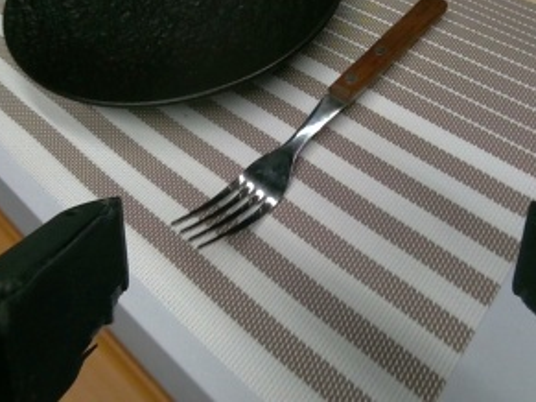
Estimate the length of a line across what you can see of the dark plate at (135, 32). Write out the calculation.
True size ≈ 18.0 cm
Edges: (4, 33), (315, 33)
Apparent size = 315 − 4 = 311 px
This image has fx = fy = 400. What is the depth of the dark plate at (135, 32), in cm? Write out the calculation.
Distance from the camera = focal length × true size / apparent size = 400 × 18.0 / 311 = 23.2 cm
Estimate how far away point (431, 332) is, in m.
0.16
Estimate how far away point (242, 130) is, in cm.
21.3
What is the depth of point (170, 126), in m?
0.22
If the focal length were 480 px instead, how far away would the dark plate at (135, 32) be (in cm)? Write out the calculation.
Distance from the camera = focal length × true size / apparent size = 480 × 18.0 / 311 = 27.8 cm
